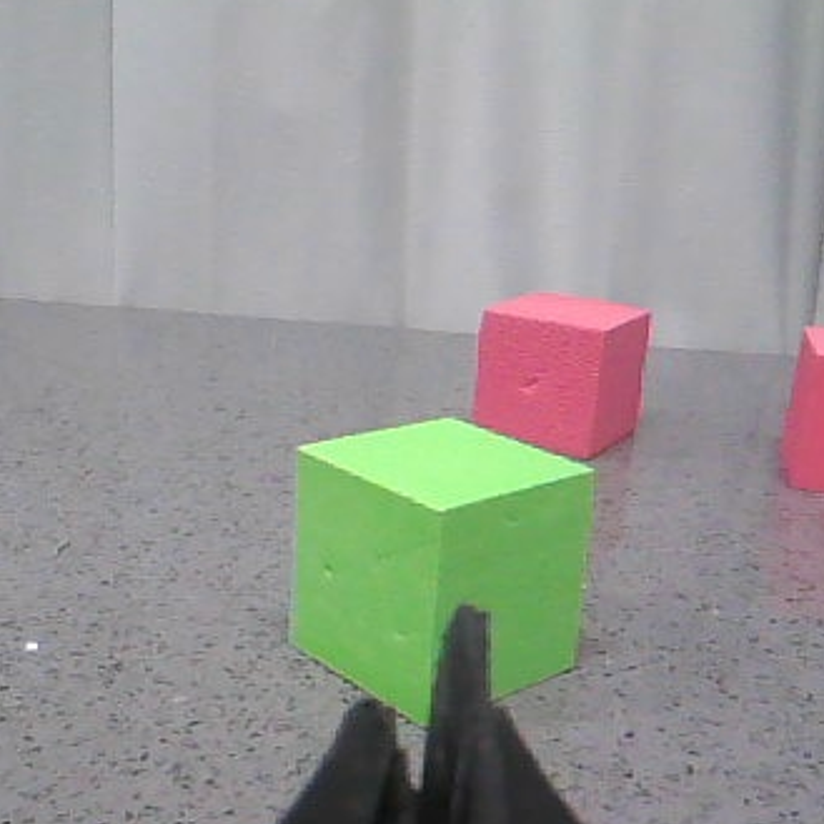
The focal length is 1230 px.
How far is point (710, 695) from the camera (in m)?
0.35
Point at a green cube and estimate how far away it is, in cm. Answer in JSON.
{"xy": [434, 517], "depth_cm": 30.3}
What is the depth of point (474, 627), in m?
0.13
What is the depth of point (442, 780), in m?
0.11
